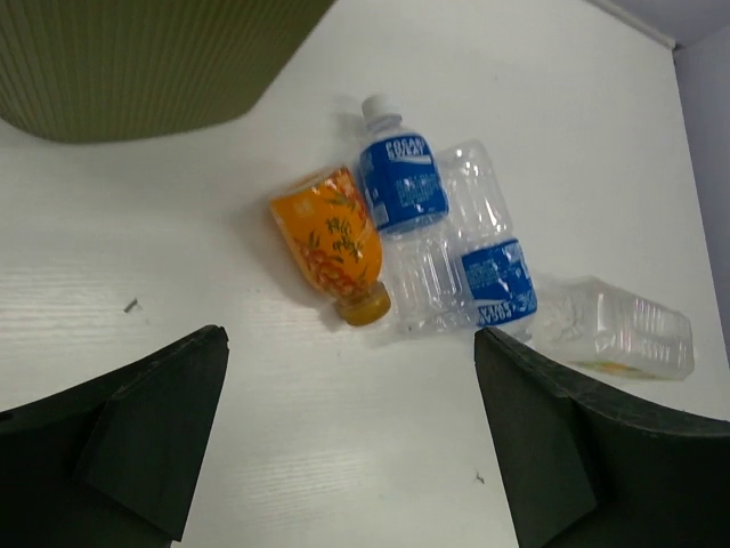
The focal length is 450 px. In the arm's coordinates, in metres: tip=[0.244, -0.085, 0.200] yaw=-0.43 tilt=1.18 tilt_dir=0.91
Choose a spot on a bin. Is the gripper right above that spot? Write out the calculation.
Bin: at (149, 58)
Spot straight below the gripper: (227, 358)
Offset right in the picture ≈ -0.070 m
Offset up in the picture ≈ 0.147 m
Picture right, in the arm's axes = (cos(yaw), sin(yaw)) = (cos(-0.43), sin(-0.43)) = (0.909, -0.417)
Picture up, in the arm's axes = (-sin(yaw), cos(yaw)) = (0.417, 0.909)
Move = offset right * picture right + offset up * picture up = -0.070 * (0.909, -0.417) + 0.147 * (0.417, 0.909) = (-0.002, 0.163) m
Target = tip + move = (0.244, -0.085) + (-0.002, 0.163) = (0.242, 0.078) m
Distance to move = sqrt((-0.002)^2 + 0.163^2) = 0.163 m
Lined up (within 0.02 m)? 0.163 >= 0.02, so no
